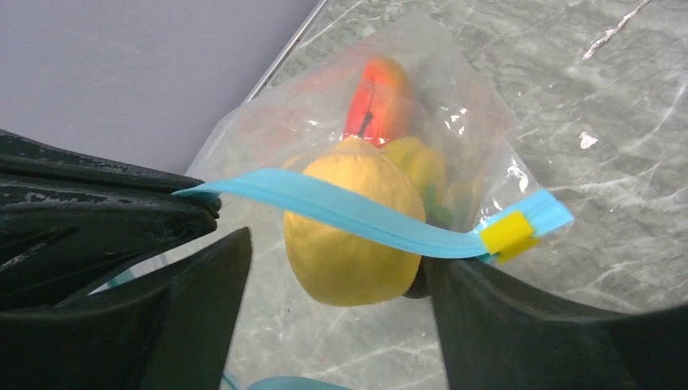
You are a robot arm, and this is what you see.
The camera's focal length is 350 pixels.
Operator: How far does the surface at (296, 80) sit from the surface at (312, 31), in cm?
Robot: 7.1 centimeters.
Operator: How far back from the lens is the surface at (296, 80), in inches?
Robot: 16.4 inches.
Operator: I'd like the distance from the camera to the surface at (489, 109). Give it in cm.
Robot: 29.1 centimeters.
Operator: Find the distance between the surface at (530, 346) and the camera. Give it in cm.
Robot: 6.2 centimeters.
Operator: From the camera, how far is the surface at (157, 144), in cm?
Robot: 49.6 centimeters.
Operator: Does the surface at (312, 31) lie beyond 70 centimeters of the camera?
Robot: No.
